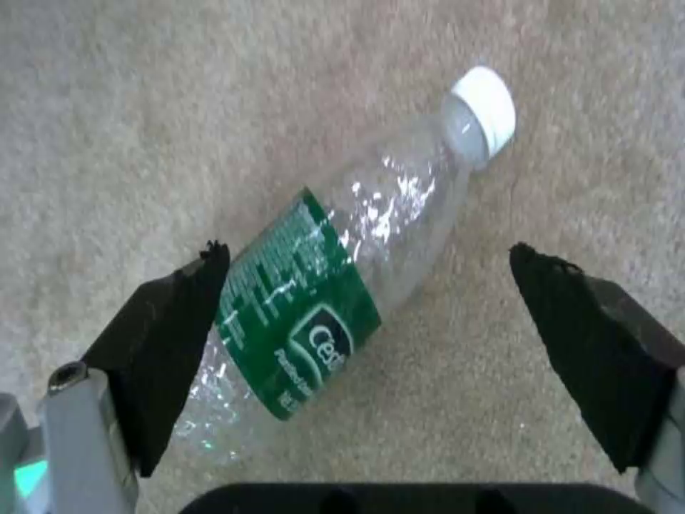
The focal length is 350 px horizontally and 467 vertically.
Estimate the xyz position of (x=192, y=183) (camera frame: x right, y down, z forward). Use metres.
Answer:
(-0.089, -0.033, 0.202)

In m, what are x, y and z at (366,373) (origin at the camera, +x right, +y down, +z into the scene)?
(0.012, 0.045, 0.178)

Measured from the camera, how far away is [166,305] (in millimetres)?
87

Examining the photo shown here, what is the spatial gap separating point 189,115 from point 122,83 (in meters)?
0.050

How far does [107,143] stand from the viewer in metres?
0.211

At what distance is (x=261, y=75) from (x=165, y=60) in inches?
2.50

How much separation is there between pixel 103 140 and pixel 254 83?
0.098 meters

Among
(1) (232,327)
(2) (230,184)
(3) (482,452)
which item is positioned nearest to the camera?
(1) (232,327)

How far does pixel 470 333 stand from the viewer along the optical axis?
0.176 metres

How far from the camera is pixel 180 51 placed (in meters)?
0.216

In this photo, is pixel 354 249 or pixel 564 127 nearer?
pixel 354 249

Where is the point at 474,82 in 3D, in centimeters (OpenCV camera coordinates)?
(5.8, -5.8, 15.3)

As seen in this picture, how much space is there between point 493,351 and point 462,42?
132 millimetres

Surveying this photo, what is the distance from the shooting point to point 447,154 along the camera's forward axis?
15.1 cm

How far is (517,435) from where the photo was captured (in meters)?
0.167

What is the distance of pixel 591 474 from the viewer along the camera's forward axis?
0.532ft

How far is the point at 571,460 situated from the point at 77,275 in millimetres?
274

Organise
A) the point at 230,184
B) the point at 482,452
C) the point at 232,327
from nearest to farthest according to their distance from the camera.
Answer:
the point at 232,327
the point at 482,452
the point at 230,184

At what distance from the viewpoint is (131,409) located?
72 millimetres

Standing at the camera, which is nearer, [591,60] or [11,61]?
[591,60]

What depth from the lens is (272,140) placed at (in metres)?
0.202

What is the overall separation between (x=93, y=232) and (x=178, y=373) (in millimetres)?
159
